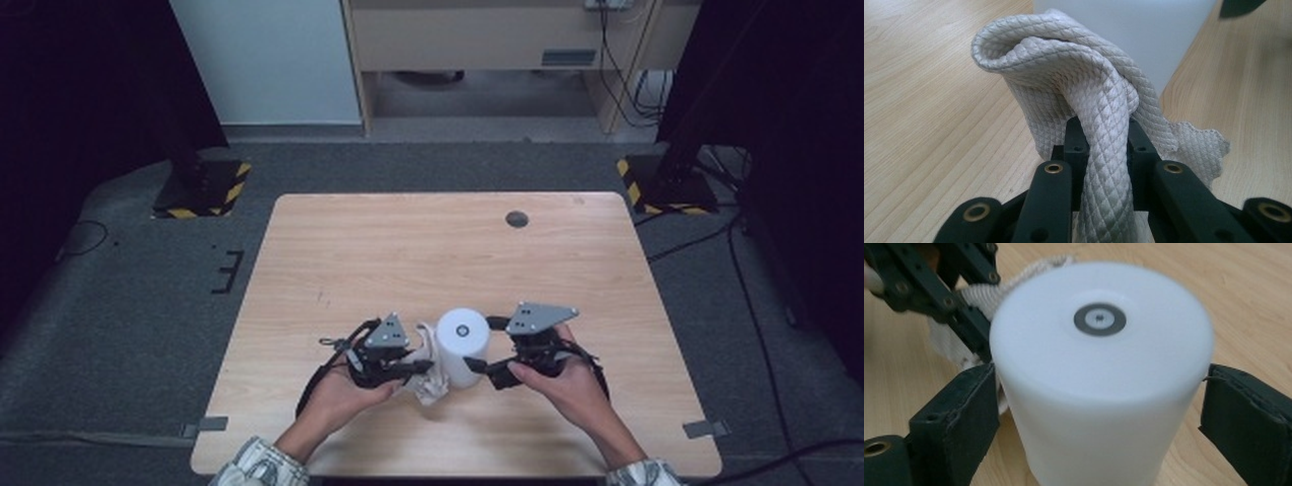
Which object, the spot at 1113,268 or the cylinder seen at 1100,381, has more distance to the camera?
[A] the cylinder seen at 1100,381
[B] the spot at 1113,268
B
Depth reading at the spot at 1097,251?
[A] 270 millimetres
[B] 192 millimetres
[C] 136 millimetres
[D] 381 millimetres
D
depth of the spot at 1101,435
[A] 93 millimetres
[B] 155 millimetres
A
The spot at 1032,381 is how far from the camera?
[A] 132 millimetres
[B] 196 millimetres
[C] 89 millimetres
C
